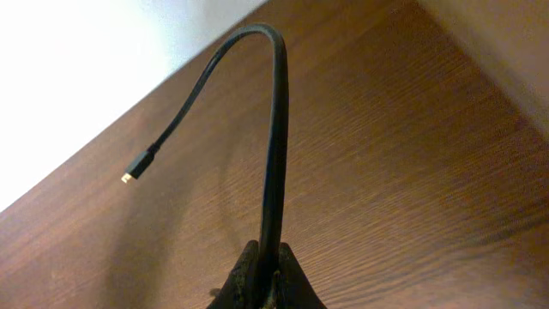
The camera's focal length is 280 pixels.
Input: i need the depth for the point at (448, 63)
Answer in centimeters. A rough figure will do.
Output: 31 cm
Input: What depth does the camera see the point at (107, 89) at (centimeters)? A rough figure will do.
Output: 45 cm
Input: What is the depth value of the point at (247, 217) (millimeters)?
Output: 363 mm
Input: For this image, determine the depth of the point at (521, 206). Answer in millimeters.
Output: 255 mm
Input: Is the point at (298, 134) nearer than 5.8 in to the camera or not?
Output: no
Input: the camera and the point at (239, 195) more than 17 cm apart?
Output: yes
